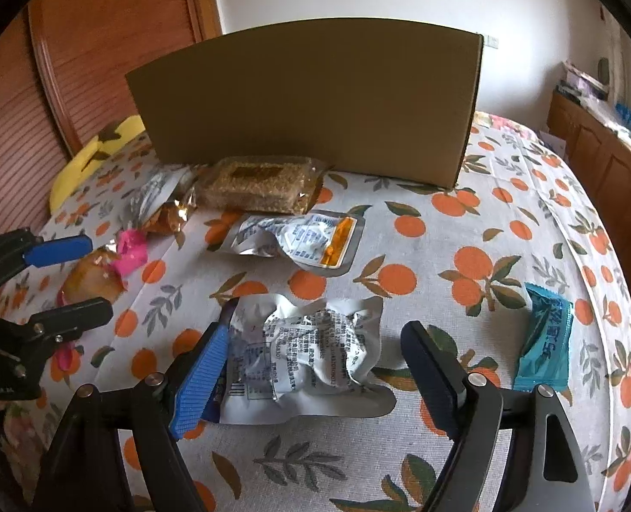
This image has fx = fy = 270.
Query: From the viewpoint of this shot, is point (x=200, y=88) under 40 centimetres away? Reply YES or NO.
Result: YES
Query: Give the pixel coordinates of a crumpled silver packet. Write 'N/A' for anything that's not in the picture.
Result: (x=308, y=354)
